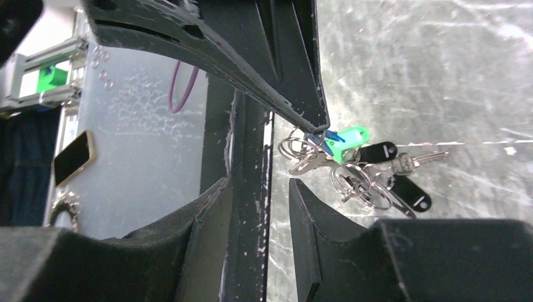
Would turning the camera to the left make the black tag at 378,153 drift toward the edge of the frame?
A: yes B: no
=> A
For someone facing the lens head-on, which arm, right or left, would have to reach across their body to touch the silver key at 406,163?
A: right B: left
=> A
